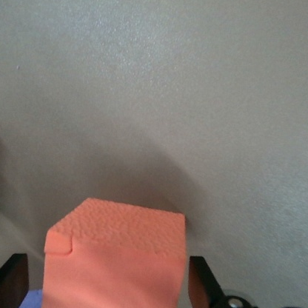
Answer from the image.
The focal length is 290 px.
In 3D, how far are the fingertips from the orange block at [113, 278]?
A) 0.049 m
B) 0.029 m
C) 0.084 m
A)
